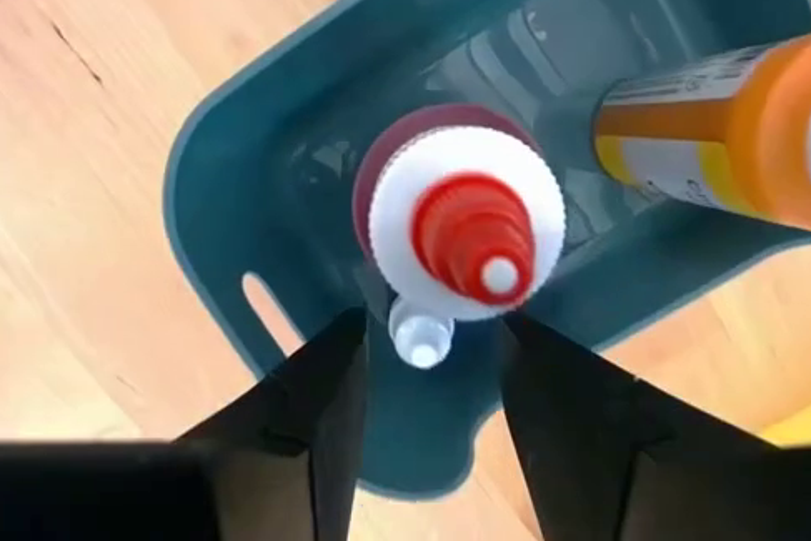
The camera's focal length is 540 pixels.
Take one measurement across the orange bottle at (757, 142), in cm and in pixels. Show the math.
Actual size ≈ 3.2 cm
Opposite edges: (757, 47), (757, 217)
Size in pixels = 217 - 47 = 170 px
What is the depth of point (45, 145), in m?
0.17
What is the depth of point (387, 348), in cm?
16.7
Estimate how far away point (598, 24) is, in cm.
15.7
